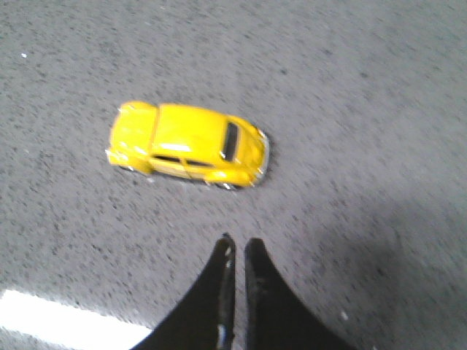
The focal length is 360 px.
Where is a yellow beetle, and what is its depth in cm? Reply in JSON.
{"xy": [189, 144], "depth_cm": 22.3}
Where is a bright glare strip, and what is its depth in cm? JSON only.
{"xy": [59, 313], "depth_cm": 23.1}
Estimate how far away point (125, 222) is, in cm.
24.8
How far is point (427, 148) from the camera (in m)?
0.255
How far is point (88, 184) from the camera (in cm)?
25.8
